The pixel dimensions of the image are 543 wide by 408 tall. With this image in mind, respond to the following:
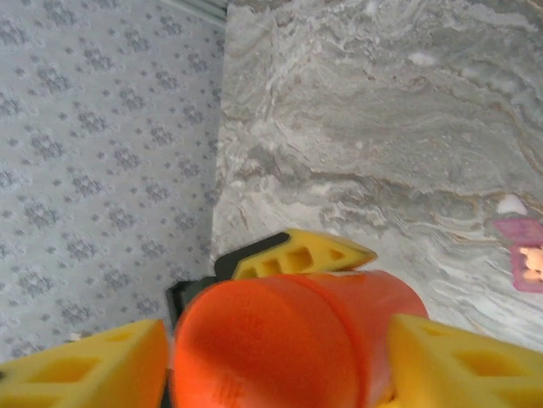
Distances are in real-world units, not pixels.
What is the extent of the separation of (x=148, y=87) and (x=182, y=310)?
622 millimetres

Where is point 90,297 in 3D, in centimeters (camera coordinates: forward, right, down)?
(62.4, -33.3, 17.2)

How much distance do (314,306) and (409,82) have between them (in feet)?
1.191

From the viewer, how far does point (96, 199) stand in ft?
2.062

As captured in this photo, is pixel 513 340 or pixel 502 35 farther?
pixel 502 35

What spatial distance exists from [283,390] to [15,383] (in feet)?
0.170

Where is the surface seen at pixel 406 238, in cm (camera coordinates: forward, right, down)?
(36.5, 14.5, 3.8)

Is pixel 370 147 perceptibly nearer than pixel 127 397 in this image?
No

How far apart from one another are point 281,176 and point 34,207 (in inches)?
16.49

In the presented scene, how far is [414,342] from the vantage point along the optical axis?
77 millimetres

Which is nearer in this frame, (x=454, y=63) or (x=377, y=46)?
(x=454, y=63)

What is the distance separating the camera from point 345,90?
44.6 cm

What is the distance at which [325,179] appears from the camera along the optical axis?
46.5 cm

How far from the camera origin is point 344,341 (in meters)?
0.078

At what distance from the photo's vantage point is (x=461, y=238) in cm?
32.1

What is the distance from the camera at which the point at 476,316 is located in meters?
0.306

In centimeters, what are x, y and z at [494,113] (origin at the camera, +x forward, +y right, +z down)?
(30.6, 20.3, -8.3)

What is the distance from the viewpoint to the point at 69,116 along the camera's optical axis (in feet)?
1.968

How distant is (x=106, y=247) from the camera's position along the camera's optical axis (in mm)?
640

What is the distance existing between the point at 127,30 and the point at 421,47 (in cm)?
55.4

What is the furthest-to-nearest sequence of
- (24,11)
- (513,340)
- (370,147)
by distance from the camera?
1. (24,11)
2. (370,147)
3. (513,340)

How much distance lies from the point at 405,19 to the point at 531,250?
0.279 meters

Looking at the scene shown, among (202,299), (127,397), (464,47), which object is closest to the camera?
(127,397)
